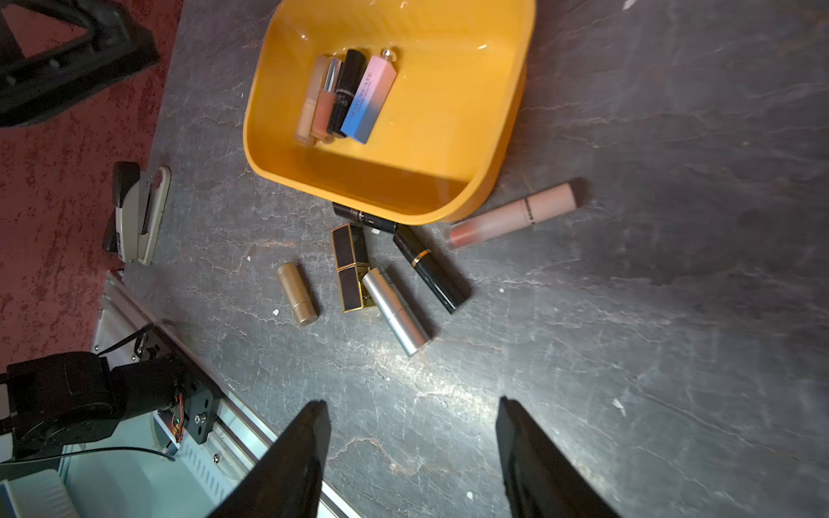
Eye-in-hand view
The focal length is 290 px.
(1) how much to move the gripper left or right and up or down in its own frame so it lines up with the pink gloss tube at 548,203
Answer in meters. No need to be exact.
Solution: Go 0.09 meters right and 0.03 meters up.
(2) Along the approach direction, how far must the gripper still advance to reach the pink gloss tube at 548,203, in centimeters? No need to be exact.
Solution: 13 centimeters.
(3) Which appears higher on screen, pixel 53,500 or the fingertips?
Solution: The fingertips are higher in the 2D image.
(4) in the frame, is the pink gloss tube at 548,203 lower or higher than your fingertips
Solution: In the frame, the pink gloss tube at 548,203 appears higher than the fingertips.
